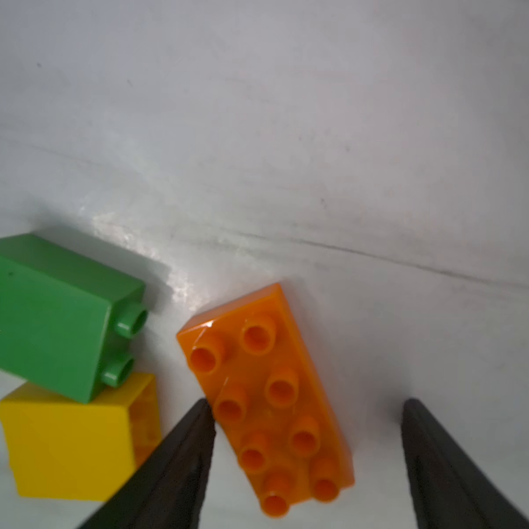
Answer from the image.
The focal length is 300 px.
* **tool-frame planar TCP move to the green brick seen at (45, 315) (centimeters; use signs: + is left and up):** 7.0, 3.9
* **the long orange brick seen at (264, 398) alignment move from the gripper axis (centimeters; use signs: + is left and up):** 1.3, 1.5
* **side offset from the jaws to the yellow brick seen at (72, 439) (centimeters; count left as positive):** 6.9
